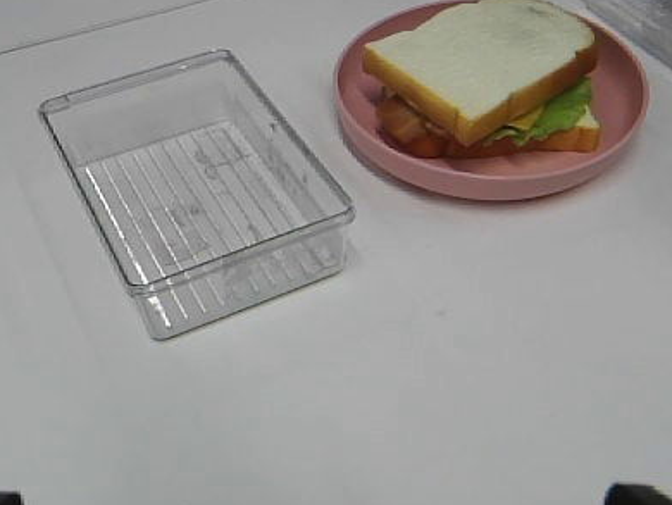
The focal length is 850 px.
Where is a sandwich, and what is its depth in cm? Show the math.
Pixel: (490, 78)
Endpoints: (380, 82), (590, 70)
Apparent span = √((590 - 380)² + (82 - 70)²) = 210 px
True span ≈ 13.4 cm
Distance from the camera = focal length × true span / apparent span = 850 × 13.4 / 210 = 54.2 cm
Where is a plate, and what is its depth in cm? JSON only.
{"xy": [528, 173], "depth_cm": 54.3}
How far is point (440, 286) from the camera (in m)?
0.49
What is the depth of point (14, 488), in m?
0.41
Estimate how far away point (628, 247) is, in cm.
50.5
